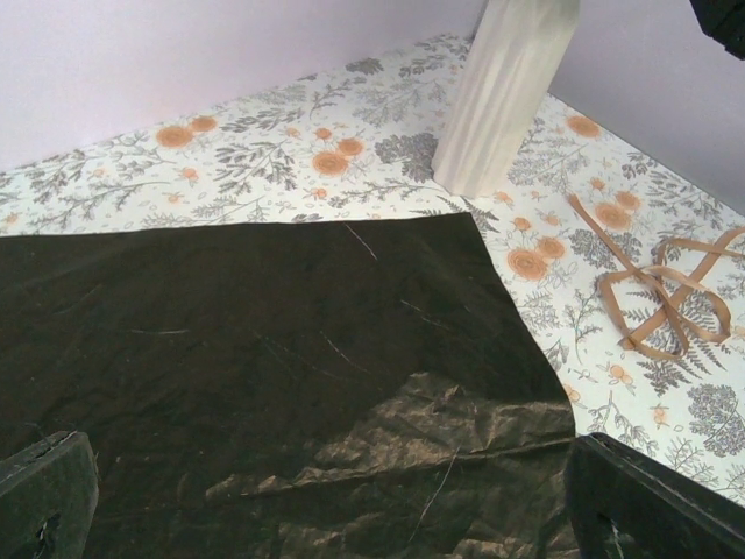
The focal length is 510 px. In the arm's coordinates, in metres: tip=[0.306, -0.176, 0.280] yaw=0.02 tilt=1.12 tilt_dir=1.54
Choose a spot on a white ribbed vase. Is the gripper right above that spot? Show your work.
White ribbed vase: at (527, 28)
Spot straight below the gripper: below the image
Gap right in the image ≈ 0.175 m
Gap up in the image ≈ 0.387 m
Image right, in the arm's axes = (cos(yaw), sin(yaw)) = (cos(0.02), sin(0.02)) = (1.000, 0.020)
Image up, in the arm's axes = (-sin(yaw), cos(yaw)) = (-0.020, 1.000)
Move = gap right · image right + gap up · image up = 0.175 · (1.000, 0.020) + 0.387 · (-0.020, 1.000) = (0.167, 0.391) m
Target = tip + move = (0.306, -0.176) + (0.167, 0.391) = (0.473, 0.215) m
Distance to move = √(0.167² + 0.391²) = 0.425 m
Lined up (within 0.02 m)? 0.425 ≥ 0.02, so no
